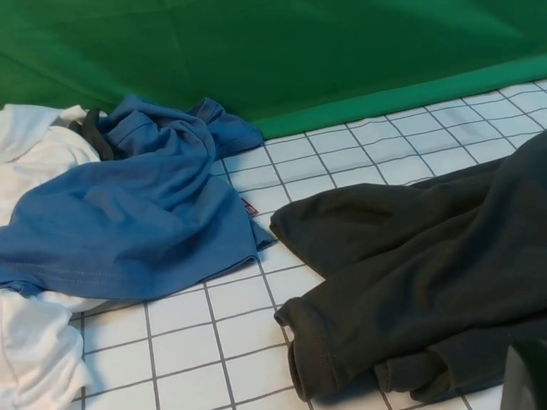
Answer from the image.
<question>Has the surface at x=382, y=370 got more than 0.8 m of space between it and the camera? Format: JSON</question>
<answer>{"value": false}</answer>
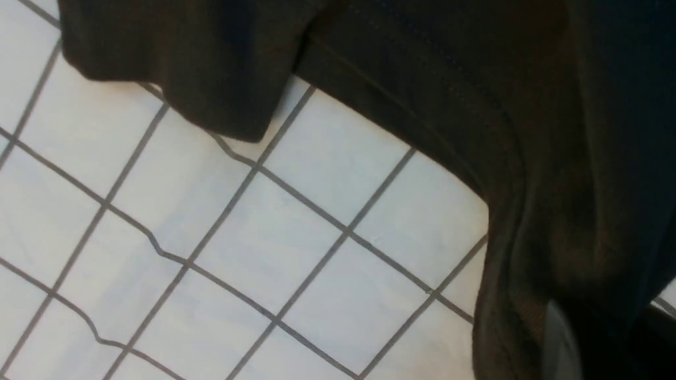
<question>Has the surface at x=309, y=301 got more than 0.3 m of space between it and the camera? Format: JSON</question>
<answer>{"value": false}</answer>
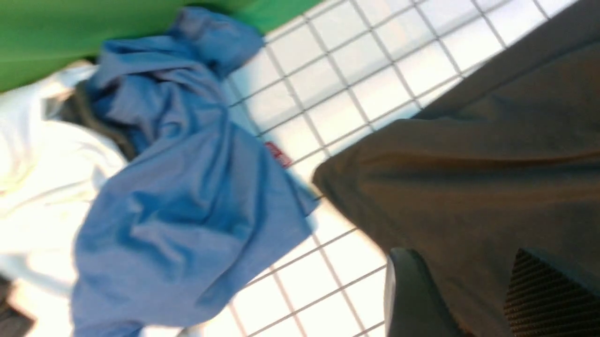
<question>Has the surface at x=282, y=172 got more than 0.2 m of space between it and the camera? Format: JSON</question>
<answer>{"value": true}</answer>
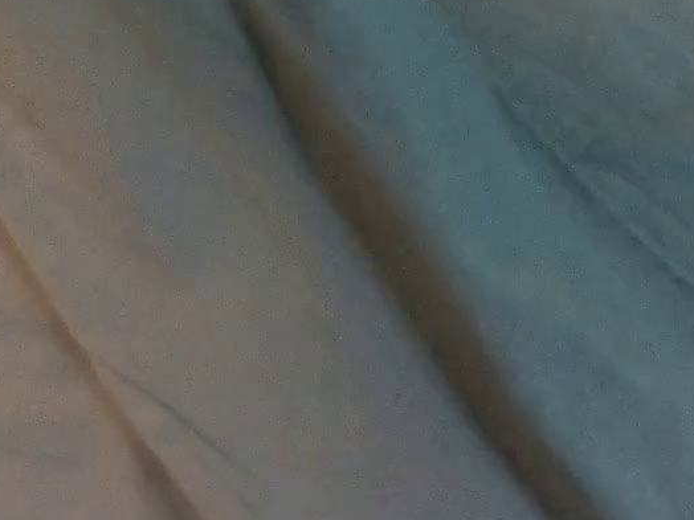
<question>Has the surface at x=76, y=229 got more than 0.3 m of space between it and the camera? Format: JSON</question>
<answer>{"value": true}</answer>
